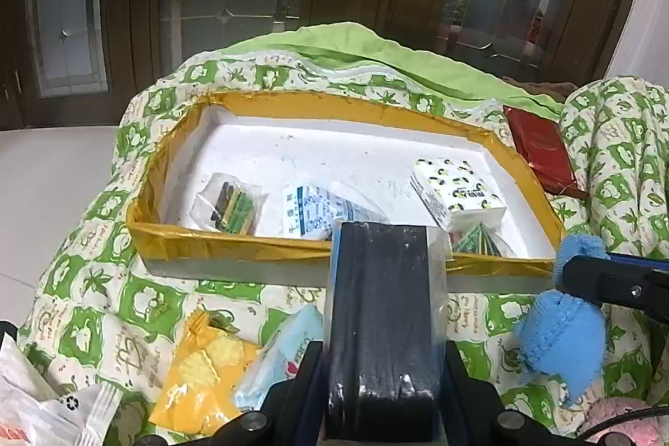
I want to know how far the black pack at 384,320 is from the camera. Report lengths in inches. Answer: The depth is 4.5in.
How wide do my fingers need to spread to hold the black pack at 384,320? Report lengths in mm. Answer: It's about 37mm across.
